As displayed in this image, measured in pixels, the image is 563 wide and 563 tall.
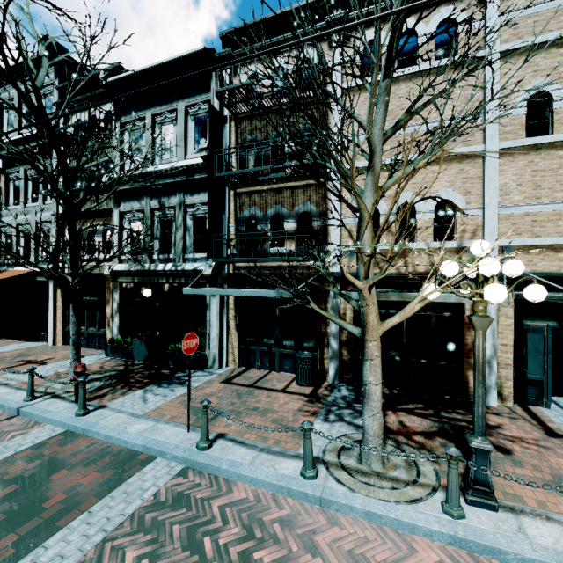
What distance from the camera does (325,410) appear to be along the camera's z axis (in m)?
6.79

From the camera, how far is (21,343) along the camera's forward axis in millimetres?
13516

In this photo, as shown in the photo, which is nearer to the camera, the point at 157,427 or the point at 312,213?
the point at 157,427

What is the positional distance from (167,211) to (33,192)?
9.87m

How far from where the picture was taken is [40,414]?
638cm

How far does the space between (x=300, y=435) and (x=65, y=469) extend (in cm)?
414

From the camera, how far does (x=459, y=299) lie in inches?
199

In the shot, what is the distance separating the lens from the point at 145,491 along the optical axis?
14.1 feet

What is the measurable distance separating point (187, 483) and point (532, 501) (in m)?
5.10

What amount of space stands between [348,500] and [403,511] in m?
0.71

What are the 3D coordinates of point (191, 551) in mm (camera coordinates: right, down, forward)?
(-1075, 3214, 3355)

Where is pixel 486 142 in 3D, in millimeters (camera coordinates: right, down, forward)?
(5296, -3610, 7289)

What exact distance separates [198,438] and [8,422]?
4573 mm

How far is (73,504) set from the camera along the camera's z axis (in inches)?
158

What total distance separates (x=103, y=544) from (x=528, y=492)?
19.4 ft

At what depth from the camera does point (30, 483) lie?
4.42 meters

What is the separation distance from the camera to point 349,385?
8430 mm

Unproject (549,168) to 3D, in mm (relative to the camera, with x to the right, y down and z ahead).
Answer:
(6605, -2787, 6941)

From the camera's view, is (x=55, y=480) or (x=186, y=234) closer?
(x=55, y=480)

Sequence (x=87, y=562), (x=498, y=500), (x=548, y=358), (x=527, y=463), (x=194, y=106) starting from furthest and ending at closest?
(x=194, y=106) > (x=548, y=358) > (x=527, y=463) > (x=498, y=500) > (x=87, y=562)

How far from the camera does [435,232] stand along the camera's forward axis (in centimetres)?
798

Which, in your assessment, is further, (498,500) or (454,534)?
(498,500)

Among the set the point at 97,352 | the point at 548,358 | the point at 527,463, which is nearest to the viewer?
the point at 527,463
